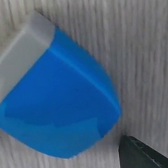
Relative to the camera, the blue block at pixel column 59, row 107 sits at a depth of 0.12 metres.
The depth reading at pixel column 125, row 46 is 0.13 metres.
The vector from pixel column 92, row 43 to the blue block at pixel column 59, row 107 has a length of 0.03 metres.
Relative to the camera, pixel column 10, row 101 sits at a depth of 0.12 metres.
